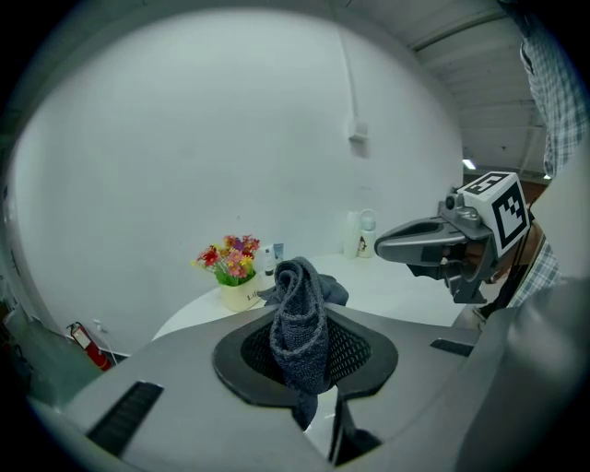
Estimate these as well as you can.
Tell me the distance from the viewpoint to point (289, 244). 57.9 centimetres
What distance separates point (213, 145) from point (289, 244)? 47.7 centimetres
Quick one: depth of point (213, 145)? 39.5 centimetres
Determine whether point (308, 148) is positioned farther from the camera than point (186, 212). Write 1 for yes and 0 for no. 1
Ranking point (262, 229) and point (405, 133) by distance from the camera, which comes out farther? Point (405, 133)
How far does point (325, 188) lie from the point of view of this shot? 56.2 centimetres
